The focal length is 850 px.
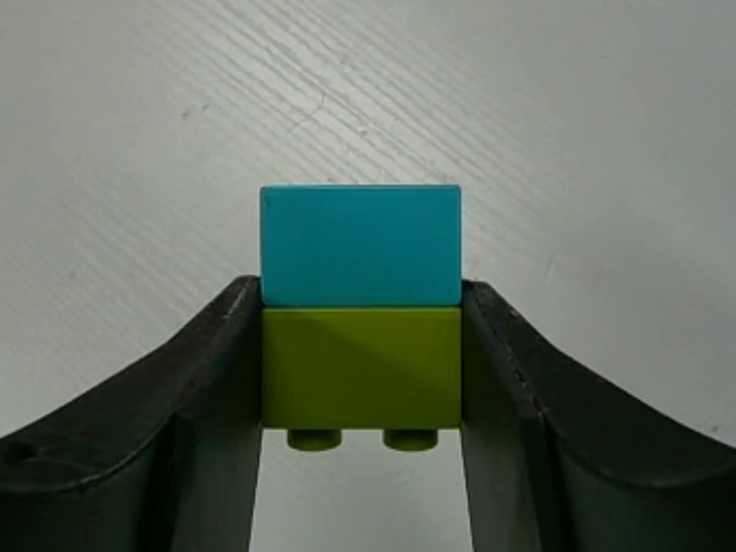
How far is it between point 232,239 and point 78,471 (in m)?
0.221

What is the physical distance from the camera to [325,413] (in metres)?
0.135

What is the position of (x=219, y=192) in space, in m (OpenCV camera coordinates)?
(-0.051, -0.029, 0.291)

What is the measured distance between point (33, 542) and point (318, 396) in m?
0.085

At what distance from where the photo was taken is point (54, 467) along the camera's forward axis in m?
0.071

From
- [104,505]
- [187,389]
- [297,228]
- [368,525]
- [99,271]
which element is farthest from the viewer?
[99,271]

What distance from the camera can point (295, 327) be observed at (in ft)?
0.437

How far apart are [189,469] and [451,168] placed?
0.212m

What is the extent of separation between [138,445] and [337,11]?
0.827 ft

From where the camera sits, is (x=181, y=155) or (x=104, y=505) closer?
(x=104, y=505)

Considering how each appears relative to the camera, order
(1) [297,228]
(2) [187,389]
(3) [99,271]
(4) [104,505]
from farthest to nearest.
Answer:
1. (3) [99,271]
2. (1) [297,228]
3. (2) [187,389]
4. (4) [104,505]

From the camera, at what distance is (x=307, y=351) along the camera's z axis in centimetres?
13.3

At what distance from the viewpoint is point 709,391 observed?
26.9 centimetres

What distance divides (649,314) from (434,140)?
9.1 cm

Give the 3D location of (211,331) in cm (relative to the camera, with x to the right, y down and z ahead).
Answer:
(-2.2, 0.8, 11.8)

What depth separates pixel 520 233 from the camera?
28.3 centimetres

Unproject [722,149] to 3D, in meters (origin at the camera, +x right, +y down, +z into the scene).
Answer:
(0.121, -0.043, 0.285)

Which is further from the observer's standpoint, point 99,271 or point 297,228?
point 99,271

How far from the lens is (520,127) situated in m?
0.290

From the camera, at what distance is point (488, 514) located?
11.2 centimetres

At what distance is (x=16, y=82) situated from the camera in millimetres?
304

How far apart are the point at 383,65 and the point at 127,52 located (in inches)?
3.73

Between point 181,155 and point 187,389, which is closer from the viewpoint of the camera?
point 187,389
